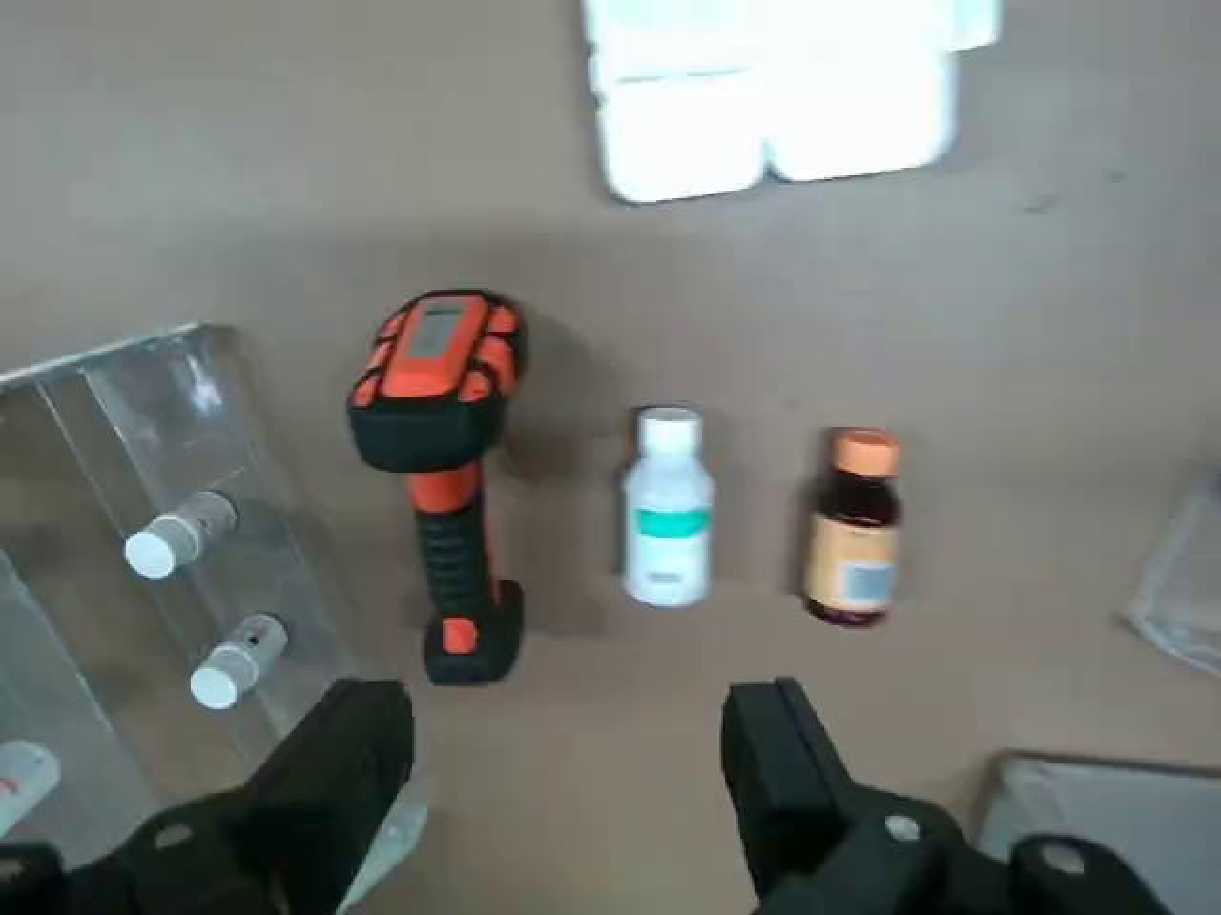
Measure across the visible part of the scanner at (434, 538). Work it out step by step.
Actual size ≈ 19.9 cm
Edges: (433, 683), (438, 290)
Size in pixels = sqrt((438 - 433)^2 + (683 - 290)^2) = 393 px
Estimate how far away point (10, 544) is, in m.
0.455
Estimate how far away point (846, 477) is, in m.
0.376
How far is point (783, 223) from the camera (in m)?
0.361
